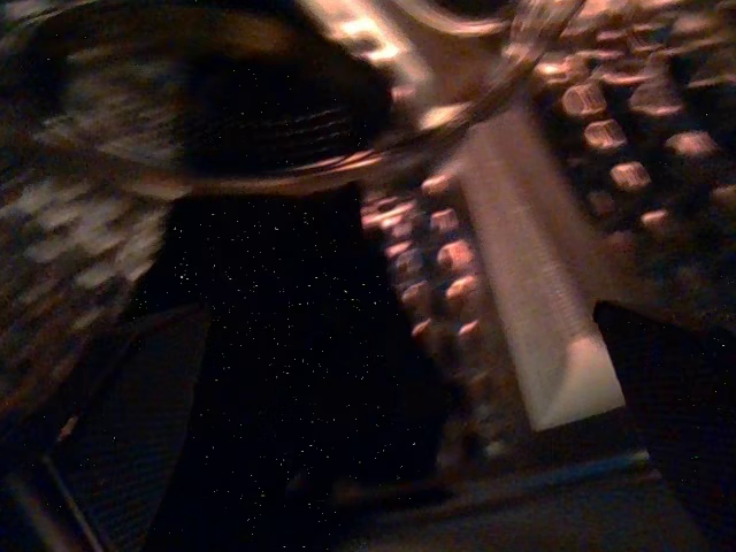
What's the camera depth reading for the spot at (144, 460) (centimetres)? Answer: 7.6 cm
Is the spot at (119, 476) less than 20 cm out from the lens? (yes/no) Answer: yes
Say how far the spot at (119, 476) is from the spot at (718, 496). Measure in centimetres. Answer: 9.7 cm
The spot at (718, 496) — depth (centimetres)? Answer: 7.4 cm
